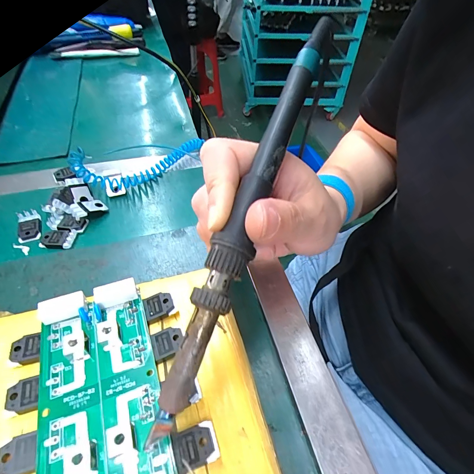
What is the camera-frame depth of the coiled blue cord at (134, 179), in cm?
28.9
